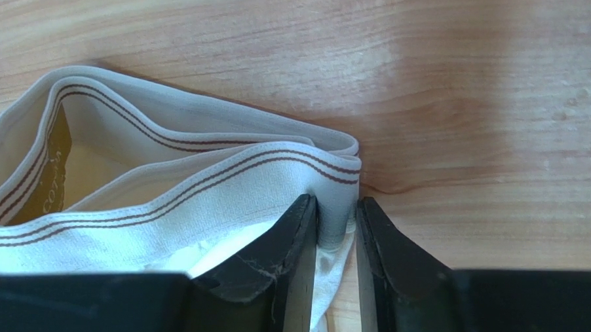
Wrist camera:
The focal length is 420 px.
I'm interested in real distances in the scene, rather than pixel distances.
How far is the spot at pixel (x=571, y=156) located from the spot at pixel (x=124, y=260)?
approx. 15.4 centimetres
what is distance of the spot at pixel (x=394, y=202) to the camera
approx. 14.7 centimetres
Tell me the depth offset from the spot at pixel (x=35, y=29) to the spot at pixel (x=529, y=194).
approx. -4.8 centimetres
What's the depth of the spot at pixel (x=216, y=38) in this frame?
approx. 14.7 centimetres
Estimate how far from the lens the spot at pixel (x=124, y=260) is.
approx. 15.9 centimetres
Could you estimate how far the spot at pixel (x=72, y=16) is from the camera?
approx. 16.6 centimetres
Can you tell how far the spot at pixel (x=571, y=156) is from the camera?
approx. 11.8 centimetres
